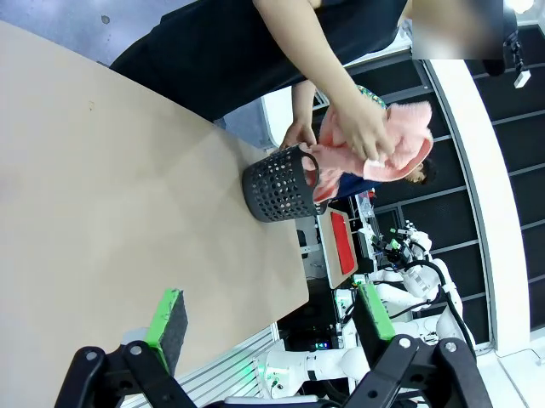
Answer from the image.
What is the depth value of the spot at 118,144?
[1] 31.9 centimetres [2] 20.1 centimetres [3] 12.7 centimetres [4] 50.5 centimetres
[4] 50.5 centimetres
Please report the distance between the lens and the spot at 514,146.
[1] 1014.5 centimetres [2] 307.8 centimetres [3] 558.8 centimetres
[2] 307.8 centimetres
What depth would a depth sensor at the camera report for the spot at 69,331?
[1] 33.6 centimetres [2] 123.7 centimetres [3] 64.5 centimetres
[1] 33.6 centimetres
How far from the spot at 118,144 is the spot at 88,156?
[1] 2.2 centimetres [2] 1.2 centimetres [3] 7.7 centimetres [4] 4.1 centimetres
[3] 7.7 centimetres
